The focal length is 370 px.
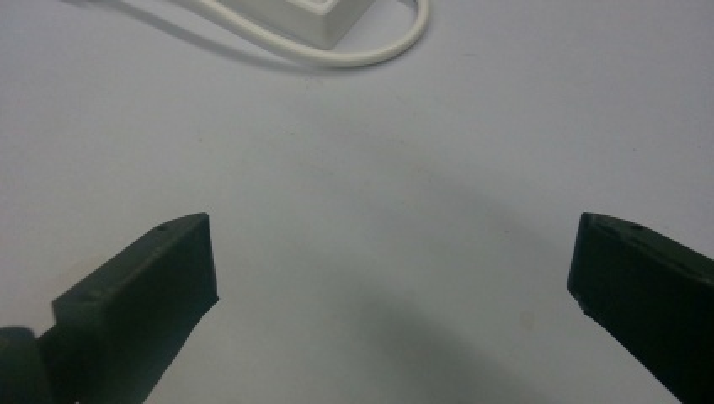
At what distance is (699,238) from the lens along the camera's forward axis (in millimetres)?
158

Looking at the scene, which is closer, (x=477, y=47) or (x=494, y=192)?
(x=494, y=192)

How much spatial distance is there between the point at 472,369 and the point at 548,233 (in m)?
0.068

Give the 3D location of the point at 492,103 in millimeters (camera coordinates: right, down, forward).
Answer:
(71, -51, 190)

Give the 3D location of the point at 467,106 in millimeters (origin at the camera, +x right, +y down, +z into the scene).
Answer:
(57, -49, 189)

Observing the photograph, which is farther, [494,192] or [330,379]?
[494,192]

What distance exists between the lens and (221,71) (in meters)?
0.204

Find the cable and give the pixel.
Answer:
(369, 58)

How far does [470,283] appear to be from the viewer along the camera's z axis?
0.153 meters

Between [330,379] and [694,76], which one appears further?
[694,76]

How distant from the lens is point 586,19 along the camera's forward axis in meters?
0.212

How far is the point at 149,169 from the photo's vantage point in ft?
0.593

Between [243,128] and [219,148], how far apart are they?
0.016 metres

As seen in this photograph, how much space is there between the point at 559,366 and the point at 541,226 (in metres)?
0.057

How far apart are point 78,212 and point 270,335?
11.1cm

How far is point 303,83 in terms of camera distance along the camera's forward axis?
19.9 cm

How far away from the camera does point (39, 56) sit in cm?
21.4

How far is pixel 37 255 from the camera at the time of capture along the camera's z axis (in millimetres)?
164
